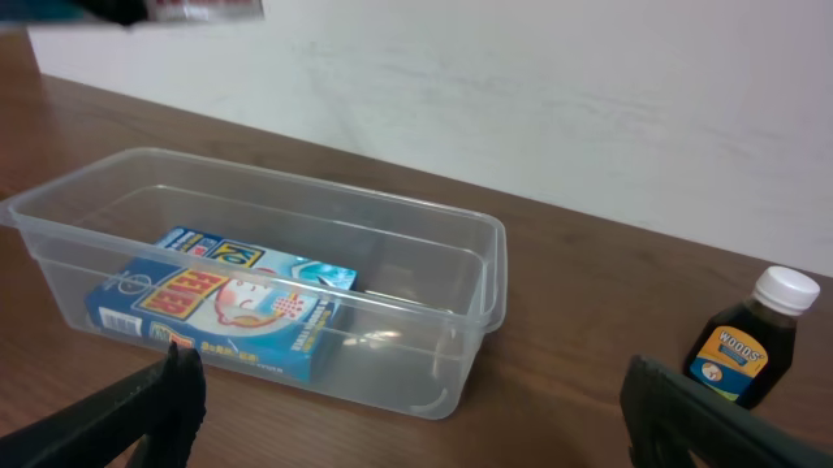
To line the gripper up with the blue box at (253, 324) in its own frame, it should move 10 cm to the left and 9 cm down.
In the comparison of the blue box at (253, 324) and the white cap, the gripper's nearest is the blue box.
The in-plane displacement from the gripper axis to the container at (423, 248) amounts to 1 cm to the right and 9 cm down.
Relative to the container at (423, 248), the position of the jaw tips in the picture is lower.
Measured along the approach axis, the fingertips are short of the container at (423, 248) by 24 cm.
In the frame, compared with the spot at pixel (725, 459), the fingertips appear higher.
